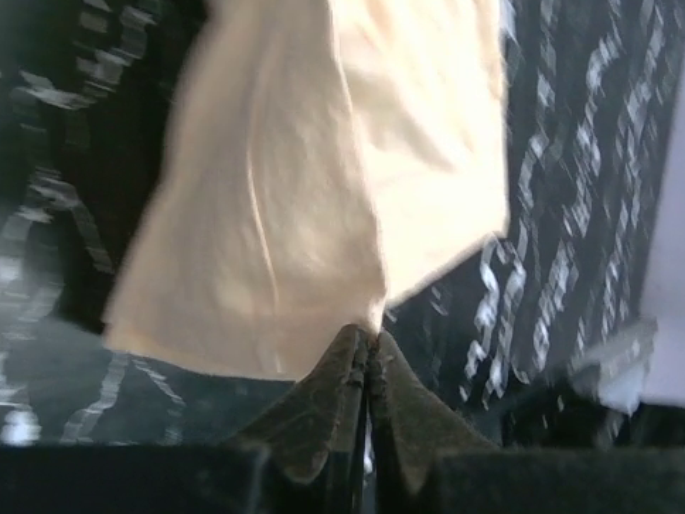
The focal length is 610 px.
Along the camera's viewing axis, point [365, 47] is 276 millimetres out.
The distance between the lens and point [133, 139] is 221 millimetres.
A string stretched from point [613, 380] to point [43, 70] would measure 681 millimetres.
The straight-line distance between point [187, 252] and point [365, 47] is 134 millimetres.
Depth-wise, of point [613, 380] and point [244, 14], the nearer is point [244, 14].
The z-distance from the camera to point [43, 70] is 195 millimetres.
